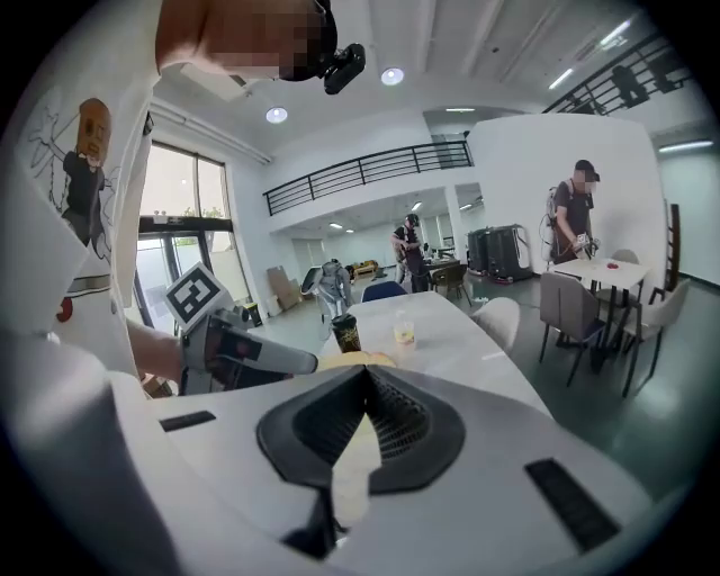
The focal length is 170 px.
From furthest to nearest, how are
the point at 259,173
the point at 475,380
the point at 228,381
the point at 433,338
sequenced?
the point at 259,173, the point at 433,338, the point at 475,380, the point at 228,381

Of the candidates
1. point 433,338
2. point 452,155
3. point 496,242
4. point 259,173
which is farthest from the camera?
point 259,173

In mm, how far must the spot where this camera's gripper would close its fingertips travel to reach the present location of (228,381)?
148

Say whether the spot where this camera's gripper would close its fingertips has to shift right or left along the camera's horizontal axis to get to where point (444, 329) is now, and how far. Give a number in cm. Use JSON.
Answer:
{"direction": "right", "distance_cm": 34.9}

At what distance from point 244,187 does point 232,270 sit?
2292mm

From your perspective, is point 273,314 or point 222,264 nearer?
point 222,264

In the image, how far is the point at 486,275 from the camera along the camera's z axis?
123.02 inches

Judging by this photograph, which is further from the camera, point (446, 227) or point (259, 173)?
point (446, 227)

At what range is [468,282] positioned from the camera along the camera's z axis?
313.5cm

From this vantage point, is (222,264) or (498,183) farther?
(222,264)

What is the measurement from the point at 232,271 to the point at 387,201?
4379 millimetres

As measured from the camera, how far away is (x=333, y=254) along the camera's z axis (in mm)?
6199

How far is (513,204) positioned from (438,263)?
2.042 meters

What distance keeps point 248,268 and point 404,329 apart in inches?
176.28

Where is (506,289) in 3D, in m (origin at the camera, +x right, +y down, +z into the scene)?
(2.354, 0.092, 2.320)

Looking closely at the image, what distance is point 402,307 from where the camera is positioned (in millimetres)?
990

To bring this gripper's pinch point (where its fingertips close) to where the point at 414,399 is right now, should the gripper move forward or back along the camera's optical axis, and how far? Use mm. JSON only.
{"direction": "back", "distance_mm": 43}

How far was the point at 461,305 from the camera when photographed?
2328 millimetres

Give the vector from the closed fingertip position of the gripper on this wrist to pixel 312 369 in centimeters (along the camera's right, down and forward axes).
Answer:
(-4.8, 3.8, 6.1)

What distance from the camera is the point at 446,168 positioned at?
3518 millimetres

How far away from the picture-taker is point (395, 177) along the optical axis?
148.45 inches

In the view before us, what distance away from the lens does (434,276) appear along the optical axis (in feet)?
7.651

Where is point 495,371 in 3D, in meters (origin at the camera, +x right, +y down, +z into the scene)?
(0.370, 0.246, 0.376)

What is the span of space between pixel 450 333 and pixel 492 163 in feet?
13.121

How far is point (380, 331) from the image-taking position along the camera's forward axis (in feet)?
2.546

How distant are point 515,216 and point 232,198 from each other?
6313mm

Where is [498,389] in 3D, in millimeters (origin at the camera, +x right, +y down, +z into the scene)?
(339, 265, 319)
